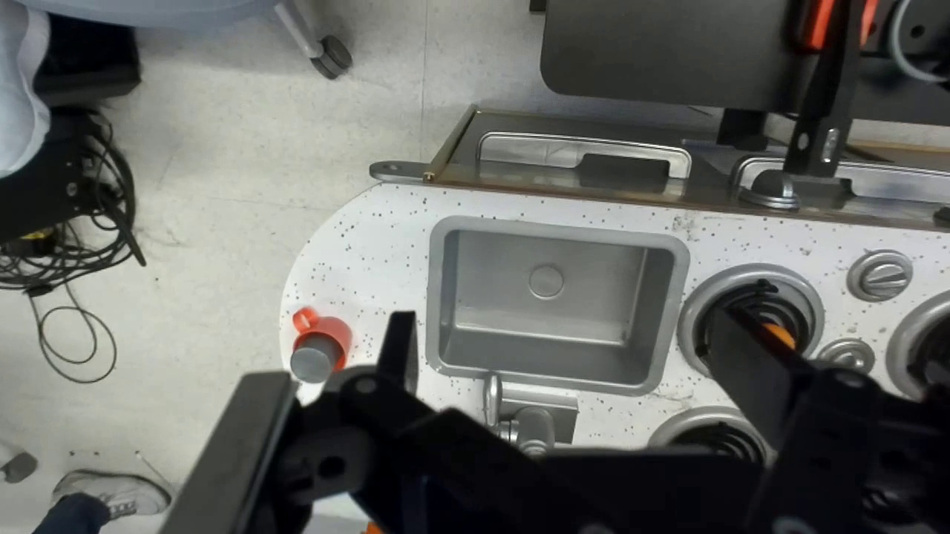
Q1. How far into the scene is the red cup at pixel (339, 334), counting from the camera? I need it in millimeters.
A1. approx. 567 mm

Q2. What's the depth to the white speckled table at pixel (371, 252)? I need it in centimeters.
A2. approx. 55.2 cm

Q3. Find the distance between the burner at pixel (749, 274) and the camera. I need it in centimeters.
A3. approx. 51.7 cm

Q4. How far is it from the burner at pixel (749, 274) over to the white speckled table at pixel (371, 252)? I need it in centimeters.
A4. approx. 36.8 cm

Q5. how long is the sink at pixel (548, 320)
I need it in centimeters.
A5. approx. 25.5 cm

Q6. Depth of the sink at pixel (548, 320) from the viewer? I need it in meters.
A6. approx. 0.635 m

